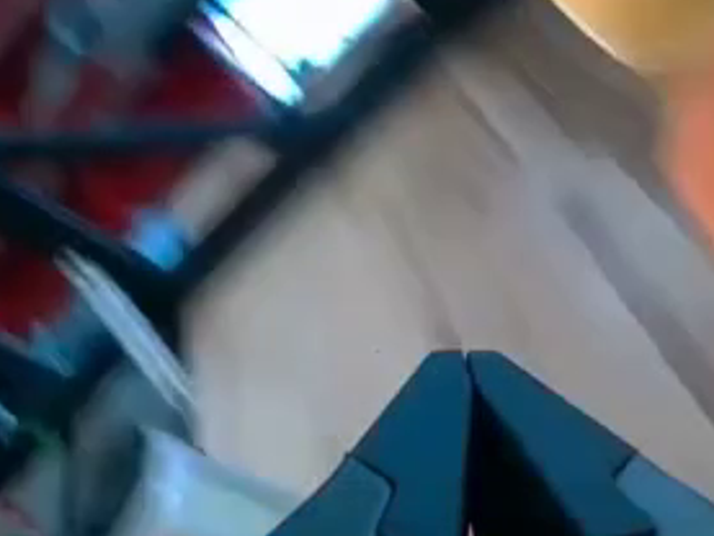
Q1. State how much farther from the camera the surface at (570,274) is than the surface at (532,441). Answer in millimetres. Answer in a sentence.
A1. The surface at (570,274) is farther from the camera than the surface at (532,441) by 367 mm.

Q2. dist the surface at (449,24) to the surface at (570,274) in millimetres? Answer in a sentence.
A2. The segment joining the surface at (449,24) and the surface at (570,274) has a length of 288 mm.

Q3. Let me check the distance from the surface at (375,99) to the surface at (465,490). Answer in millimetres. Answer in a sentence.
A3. As the crow flies, the surface at (375,99) to the surface at (465,490) is 624 mm.

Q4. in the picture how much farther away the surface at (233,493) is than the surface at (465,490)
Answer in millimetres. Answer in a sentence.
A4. Seen from the camera, the surface at (233,493) lies further off than the surface at (465,490) by about 295 mm.

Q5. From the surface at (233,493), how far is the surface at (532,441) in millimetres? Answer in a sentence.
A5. As the crow flies, the surface at (233,493) to the surface at (532,441) is 310 mm.

